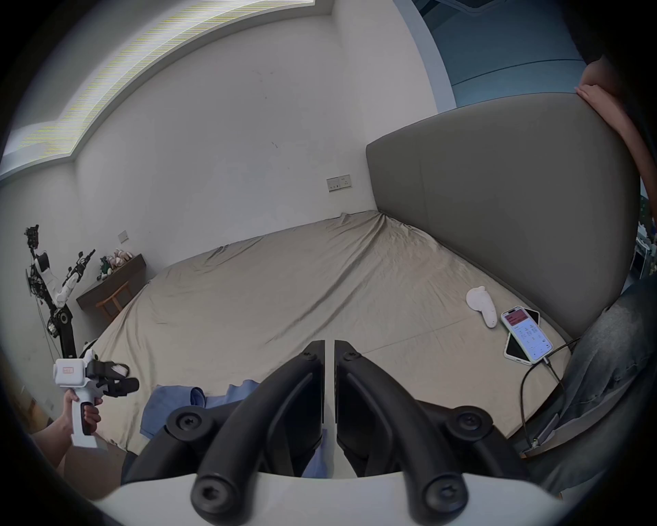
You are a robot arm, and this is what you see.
Input: Compute the depth of the point at (293, 253) in camera coordinates.
(A) 53 centimeters
(B) 29 centimeters
(C) 97 centimeters
(D) 16 centimeters
Output: (C) 97 centimeters
Input: Depth comparison between the point at (472, 207) and the point at (363, 379): which is farther?
(A) the point at (363, 379)
(B) the point at (472, 207)
Output: (B) the point at (472, 207)
Input: Give the depth of the point at (232, 175) relative to the camera.
(A) 75 centimeters
(B) 205 centimeters
(C) 124 centimeters
Output: (C) 124 centimeters
Input: Measure how far the point at (305, 404) and the point at (472, 207) are from each other.
(A) 64 centimeters
(B) 37 centimeters
Output: (A) 64 centimeters
